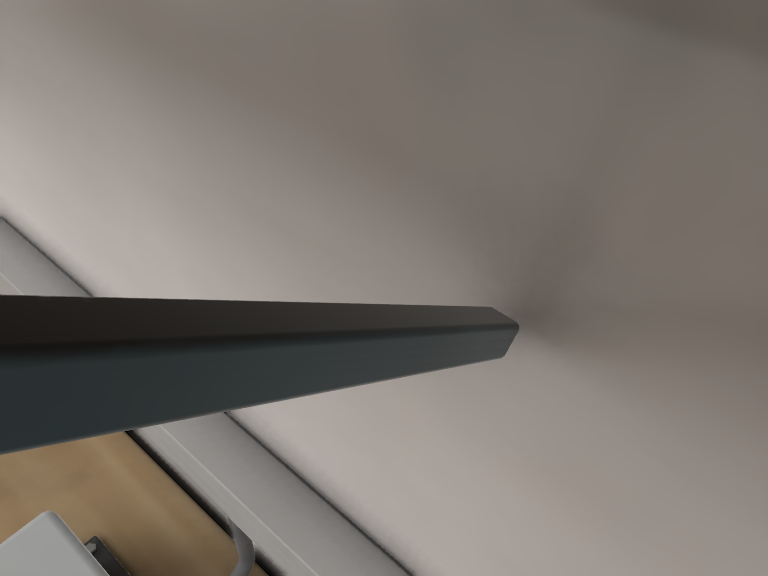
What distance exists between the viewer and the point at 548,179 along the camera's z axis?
0.189m

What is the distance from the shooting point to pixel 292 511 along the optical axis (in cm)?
46.2

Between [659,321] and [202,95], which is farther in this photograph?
[202,95]

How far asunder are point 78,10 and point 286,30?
163 mm

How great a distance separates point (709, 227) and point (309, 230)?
17.4 centimetres

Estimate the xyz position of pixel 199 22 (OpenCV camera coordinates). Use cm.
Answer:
(-7.6, -11.0, 26.3)

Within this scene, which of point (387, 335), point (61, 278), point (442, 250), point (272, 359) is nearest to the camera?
point (272, 359)

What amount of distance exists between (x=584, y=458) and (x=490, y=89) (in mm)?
146

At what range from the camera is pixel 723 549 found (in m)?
0.223

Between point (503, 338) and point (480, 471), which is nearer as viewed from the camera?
point (503, 338)

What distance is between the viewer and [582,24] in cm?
15.8

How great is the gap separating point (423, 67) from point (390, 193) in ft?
0.179

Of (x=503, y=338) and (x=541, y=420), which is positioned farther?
(x=541, y=420)

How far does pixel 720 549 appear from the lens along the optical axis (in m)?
0.224

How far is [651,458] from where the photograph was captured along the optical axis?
0.223 metres

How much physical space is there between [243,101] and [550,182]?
5.73 inches

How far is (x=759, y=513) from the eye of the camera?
203 mm

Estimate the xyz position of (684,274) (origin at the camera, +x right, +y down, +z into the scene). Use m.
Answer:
(0.083, -0.004, 0.176)

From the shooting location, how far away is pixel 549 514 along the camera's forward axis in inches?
11.19

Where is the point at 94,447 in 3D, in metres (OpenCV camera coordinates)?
(-0.365, 0.201, 0.803)

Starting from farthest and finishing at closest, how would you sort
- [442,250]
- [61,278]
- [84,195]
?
[61,278], [84,195], [442,250]

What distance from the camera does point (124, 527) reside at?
733mm

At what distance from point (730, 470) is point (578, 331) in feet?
0.207
